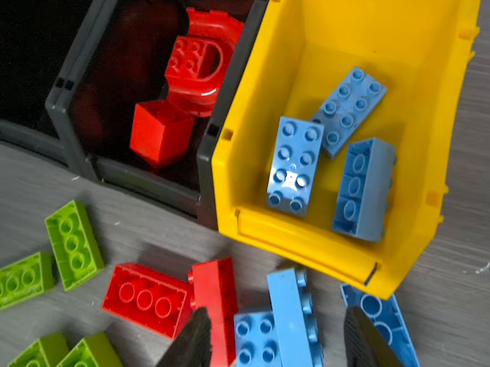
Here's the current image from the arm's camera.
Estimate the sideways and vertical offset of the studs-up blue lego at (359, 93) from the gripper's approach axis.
6.3 cm to the right / 3.5 cm up.

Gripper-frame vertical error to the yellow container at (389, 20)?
8.2 cm up.

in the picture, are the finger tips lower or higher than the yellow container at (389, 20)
Lower.

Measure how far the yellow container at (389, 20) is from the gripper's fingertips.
19.2 cm.

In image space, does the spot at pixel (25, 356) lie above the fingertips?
No.

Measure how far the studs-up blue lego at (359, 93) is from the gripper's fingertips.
16.7 cm.

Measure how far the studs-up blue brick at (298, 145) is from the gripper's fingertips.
11.7 cm.

